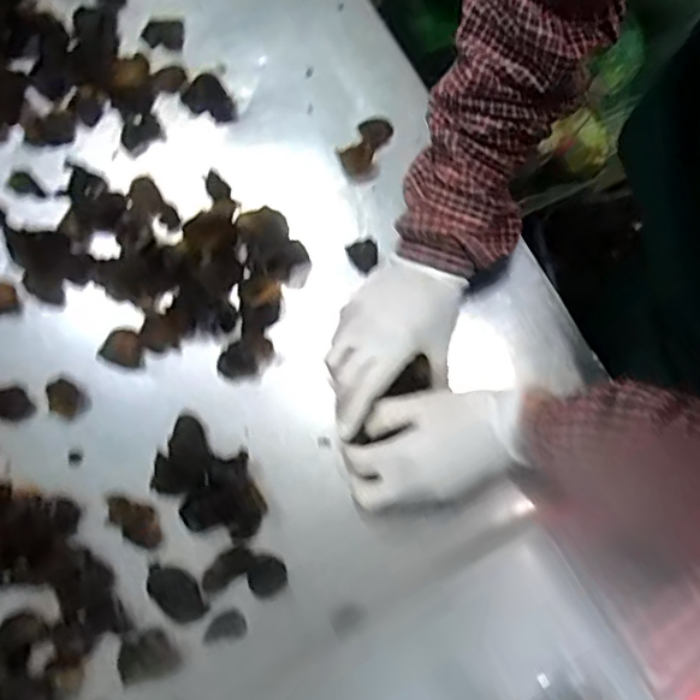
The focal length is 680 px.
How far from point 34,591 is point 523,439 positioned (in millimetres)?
379

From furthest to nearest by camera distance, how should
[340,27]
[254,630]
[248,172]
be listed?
[340,27], [248,172], [254,630]

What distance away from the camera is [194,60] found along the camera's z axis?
0.67m

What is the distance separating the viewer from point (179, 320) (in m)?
0.58

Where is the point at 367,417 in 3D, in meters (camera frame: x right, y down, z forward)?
(0.014, 0.049, 0.490)

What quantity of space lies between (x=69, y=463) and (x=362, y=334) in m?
0.26

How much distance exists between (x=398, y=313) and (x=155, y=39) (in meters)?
0.39

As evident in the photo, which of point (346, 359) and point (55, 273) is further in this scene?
point (55, 273)

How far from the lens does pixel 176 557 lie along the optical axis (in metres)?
0.52

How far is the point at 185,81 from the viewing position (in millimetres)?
658

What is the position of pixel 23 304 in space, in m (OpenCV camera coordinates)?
(-0.272, -0.038, 0.613)

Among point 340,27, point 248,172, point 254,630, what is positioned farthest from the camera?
point 340,27

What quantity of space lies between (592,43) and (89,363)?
0.45m

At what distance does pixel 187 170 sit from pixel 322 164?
117 millimetres

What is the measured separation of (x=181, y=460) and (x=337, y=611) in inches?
6.46

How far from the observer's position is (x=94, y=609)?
1.717 ft

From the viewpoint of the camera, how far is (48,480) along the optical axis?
559 mm

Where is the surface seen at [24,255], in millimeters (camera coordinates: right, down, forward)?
(-271, -79, 613)

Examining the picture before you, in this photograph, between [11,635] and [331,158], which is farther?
[331,158]

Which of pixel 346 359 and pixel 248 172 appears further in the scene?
pixel 248 172

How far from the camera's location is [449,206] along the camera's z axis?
508 mm

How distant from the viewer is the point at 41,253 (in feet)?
2.02

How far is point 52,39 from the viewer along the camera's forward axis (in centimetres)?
70.0
